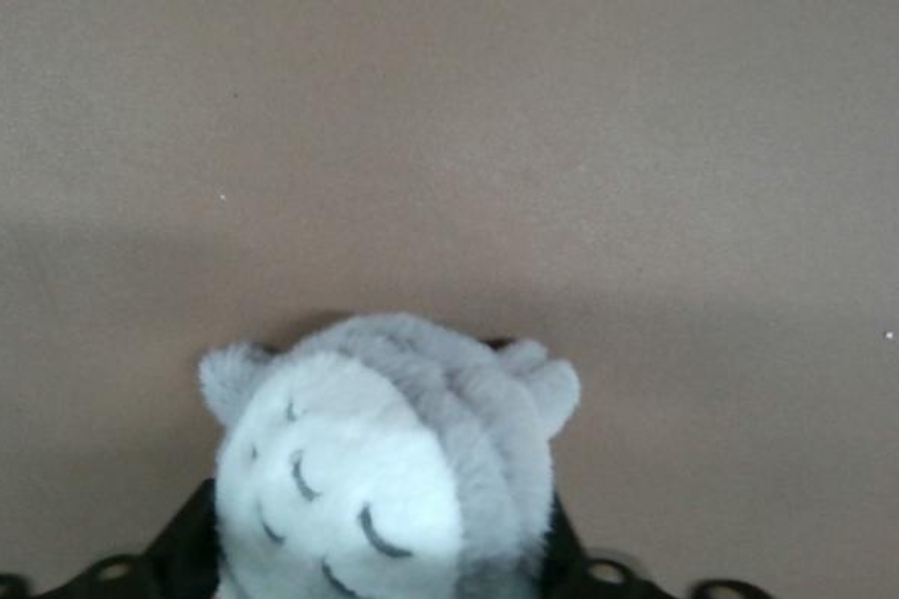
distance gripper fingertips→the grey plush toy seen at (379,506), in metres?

0.06 m

